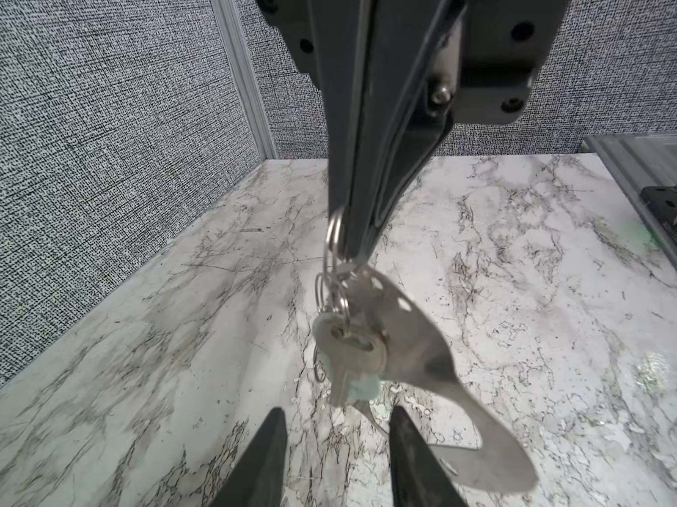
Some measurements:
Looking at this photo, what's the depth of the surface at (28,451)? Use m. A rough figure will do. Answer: approx. 0.27 m
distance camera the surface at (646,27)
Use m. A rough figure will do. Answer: approx. 0.46 m
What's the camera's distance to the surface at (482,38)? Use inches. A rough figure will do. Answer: approx. 4 in
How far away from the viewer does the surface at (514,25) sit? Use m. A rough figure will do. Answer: approx. 0.09 m
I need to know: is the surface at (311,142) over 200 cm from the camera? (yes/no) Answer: no
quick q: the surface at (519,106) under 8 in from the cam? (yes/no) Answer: yes
